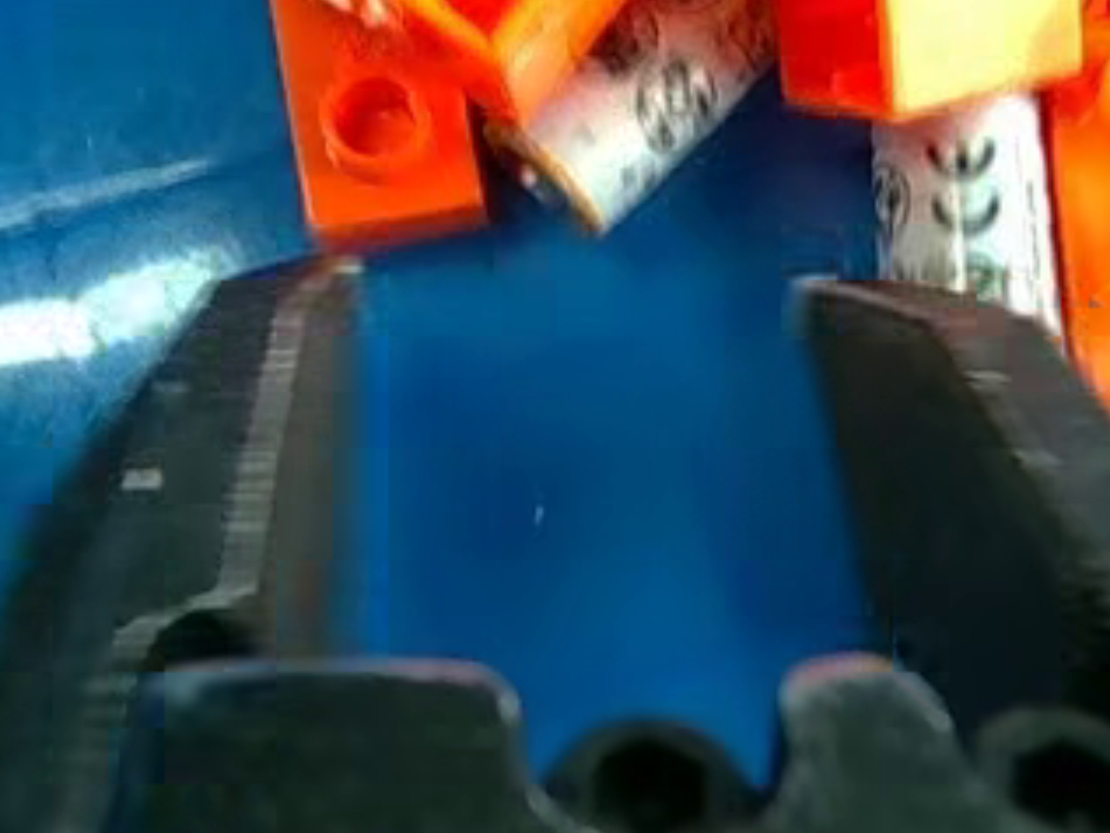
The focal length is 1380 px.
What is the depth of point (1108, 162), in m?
0.110
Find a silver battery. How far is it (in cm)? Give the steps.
Location: (964, 190)
Edge pixels: (878, 228), (1049, 213)
Size in pixels = √((1049 − 878)² + (228 − 213)²) = 172 px
Actual size ≈ 1.3 cm
Distance from the camera = focal length × actual size / size in pixels = 1380 × 1.3 / 172 = 10.4 cm
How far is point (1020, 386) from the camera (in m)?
0.088
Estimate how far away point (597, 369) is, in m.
0.120
